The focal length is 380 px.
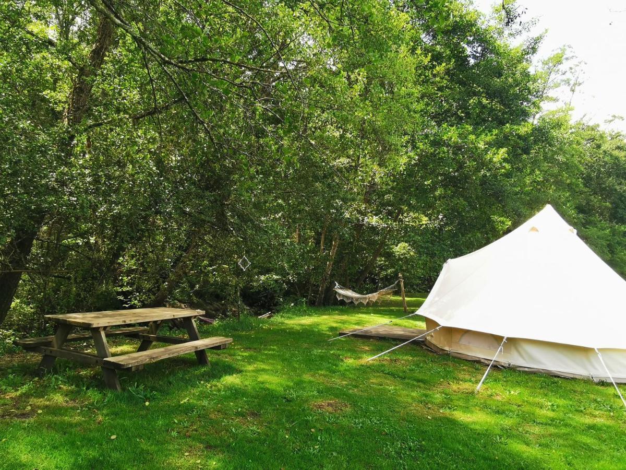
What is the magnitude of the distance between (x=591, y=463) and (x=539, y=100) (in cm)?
1891

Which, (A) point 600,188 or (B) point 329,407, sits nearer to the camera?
(B) point 329,407

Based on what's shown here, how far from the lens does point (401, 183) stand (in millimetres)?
13992

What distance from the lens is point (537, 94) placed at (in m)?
19.4

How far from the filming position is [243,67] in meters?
3.92

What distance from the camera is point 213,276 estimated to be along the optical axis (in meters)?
8.70

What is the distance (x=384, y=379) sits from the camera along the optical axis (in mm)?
5492

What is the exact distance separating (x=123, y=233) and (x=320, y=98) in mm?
4639

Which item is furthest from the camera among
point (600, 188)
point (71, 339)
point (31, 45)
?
point (600, 188)

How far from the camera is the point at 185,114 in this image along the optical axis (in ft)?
18.9

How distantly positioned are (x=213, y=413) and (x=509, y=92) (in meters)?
16.1

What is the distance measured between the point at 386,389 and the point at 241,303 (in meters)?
5.80

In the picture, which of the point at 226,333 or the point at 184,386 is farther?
the point at 226,333

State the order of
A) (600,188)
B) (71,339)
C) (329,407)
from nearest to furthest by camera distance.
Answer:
(329,407), (71,339), (600,188)

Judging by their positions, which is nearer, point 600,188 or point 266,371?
point 266,371

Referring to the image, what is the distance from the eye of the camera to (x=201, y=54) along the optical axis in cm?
339

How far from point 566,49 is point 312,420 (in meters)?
33.7

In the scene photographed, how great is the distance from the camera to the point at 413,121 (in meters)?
12.6

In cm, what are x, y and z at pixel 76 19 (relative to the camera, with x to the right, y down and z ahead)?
(-590, -538, 943)

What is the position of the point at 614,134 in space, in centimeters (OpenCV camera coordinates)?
(2503, -830, 3142)

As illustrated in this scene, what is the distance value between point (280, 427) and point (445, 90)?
15.2 metres

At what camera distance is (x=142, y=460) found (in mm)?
2918

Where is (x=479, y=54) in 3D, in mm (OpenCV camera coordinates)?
(7013, -7584, 15914)
